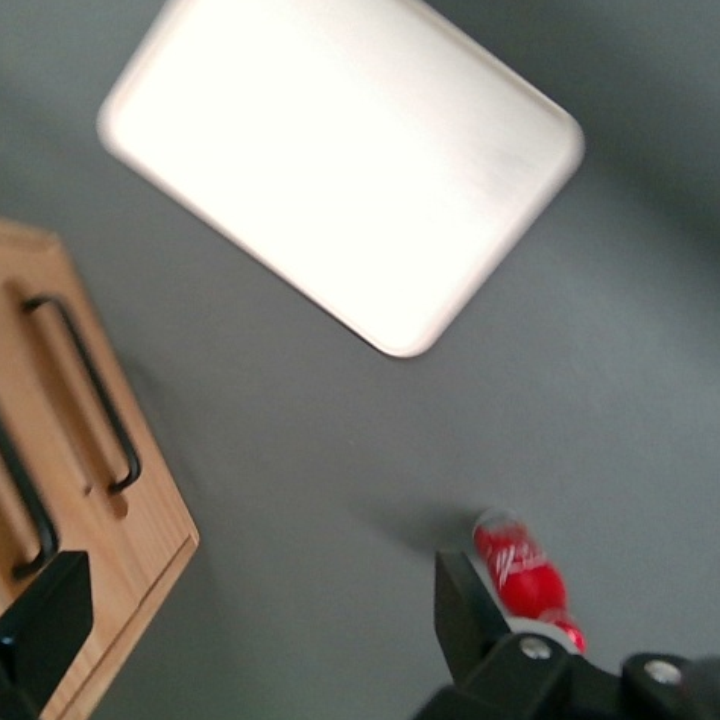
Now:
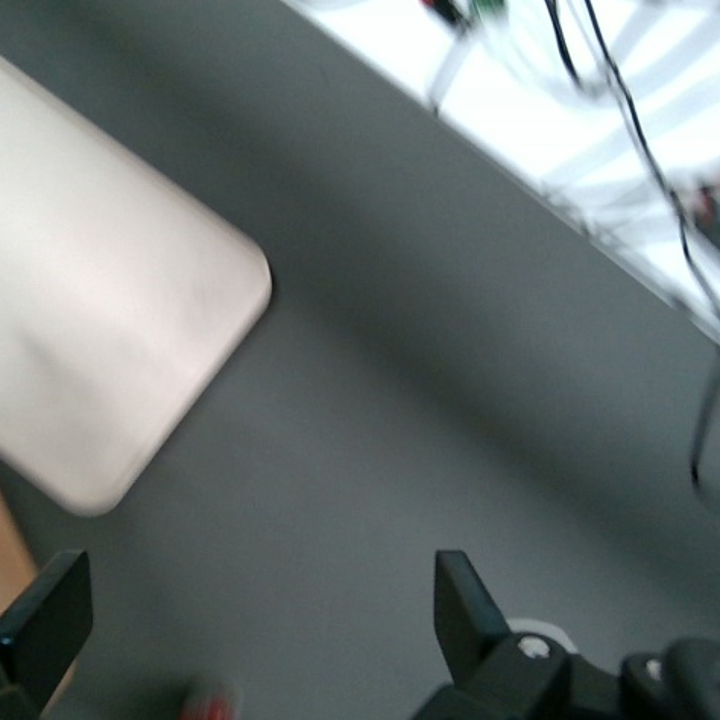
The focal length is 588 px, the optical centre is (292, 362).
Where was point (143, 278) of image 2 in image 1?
[451, 143]
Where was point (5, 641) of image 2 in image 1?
on the gripper
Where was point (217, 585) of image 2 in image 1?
[512, 426]
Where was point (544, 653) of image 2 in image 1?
on the gripper
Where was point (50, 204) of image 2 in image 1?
[363, 72]
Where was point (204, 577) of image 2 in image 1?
[500, 419]
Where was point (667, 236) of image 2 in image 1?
out of view
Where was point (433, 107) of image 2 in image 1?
out of view
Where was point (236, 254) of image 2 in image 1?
[541, 118]
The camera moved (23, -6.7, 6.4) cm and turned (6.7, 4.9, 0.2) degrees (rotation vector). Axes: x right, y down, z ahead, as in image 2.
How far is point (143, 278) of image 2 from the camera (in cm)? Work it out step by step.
In image 1: (451, 143)
Lens distortion: small
With the camera's turn undone = (451, 143) rotated by (-6.7, -4.9, -0.2) degrees = (393, 221)
Parallax in x = 393 - 143 = 250 px
Pixels from centre = 393 - 292 = 101 px
Depth = (focal length * move right - pixels from centre * move ahead) / parallax = (588 * 23 - 101 * 6.4) / 250 = (13524 - 646.4) / 250 = 12877.6 / 250 = 51.5 cm
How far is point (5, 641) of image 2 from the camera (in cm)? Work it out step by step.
In image 1: it moves with the camera, so can't triangulate
Depth by eye ~ 10.6 cm
